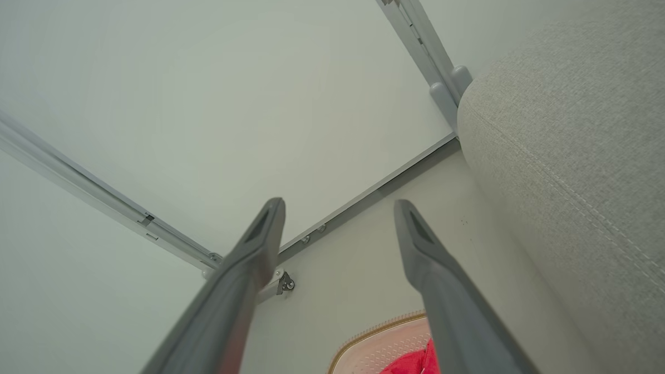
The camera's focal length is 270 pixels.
Check which of pixel 531,50 and pixel 267,314 is farther from the camera. pixel 267,314
Checking: how far is the seat at pixel 585,140 from my camera right now, in centimetres? No need to be exact. Just the number. 23
how far away is the basket at pixel 379,346 from the camera in this shot
(Unit: centimetres) No need to be exact. Just the number. 49
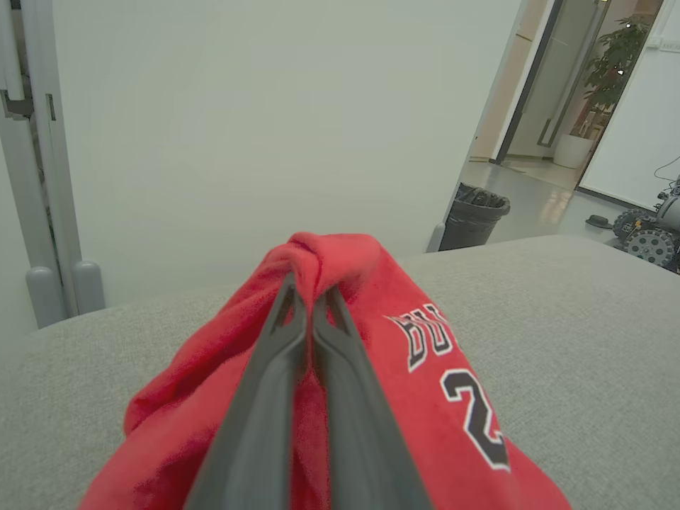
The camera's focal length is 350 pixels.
Check which of the dark bin at pixel 474,213 and the seat at pixel 586,341 is farther from the camera. dark bin
Checking: how far is pixel 362,100 from my camera right now, in centimetres? No need to be exact. Just the number. 72
how far away is pixel 661,56 from the camera in this shot
(Unit: centimetres) No need to be exact. Just the number. 273
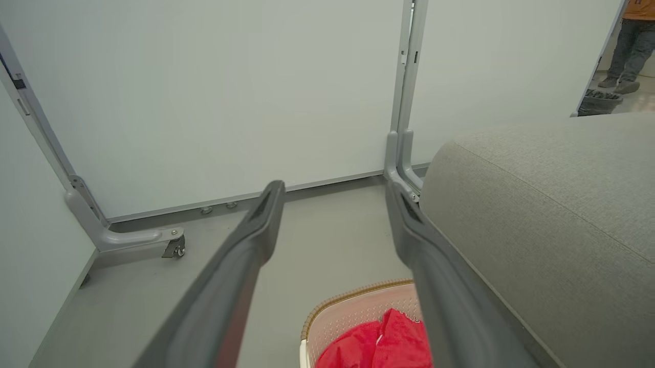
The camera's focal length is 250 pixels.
Check which of the red fabric at pixel 378,345 and pixel 381,49 is farther from the camera. pixel 381,49
Checking: how far is pixel 202,283 from my camera right now, in centimetres? No need to be exact. Just the number. 6
how far away is pixel 488,47 from the camera in this shot
(Unit: centimetres) No need to be exact. Just the number. 85
